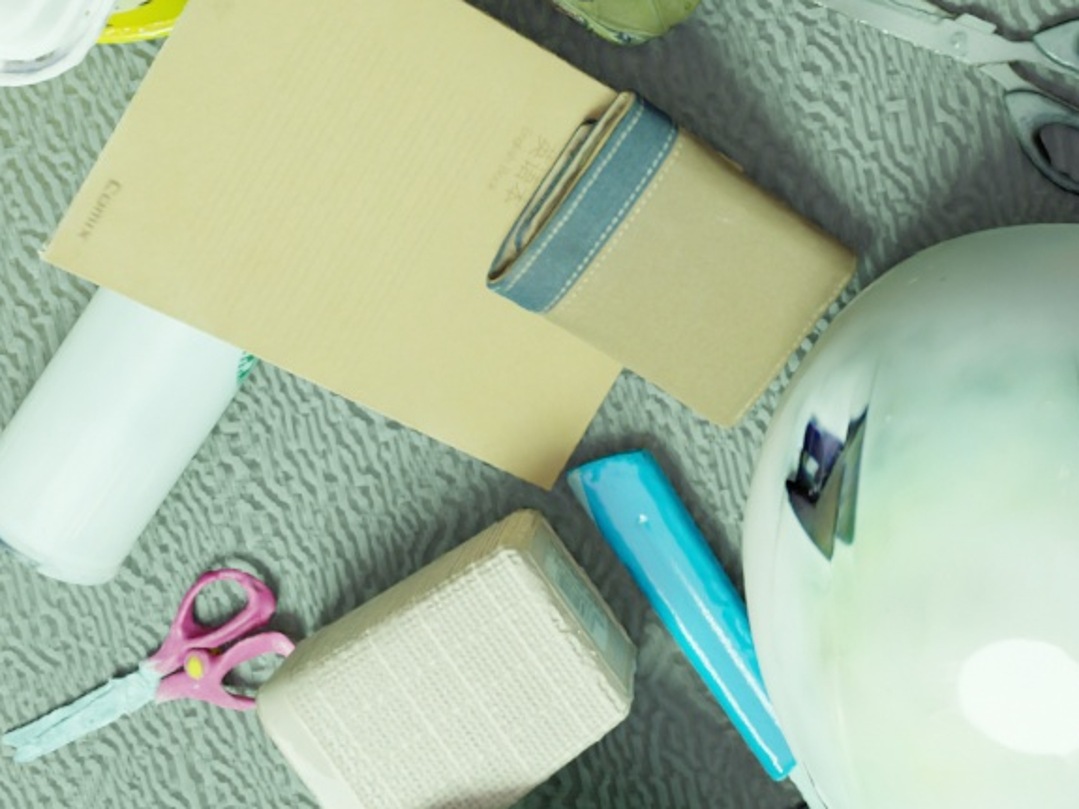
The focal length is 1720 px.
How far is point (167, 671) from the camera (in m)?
0.685
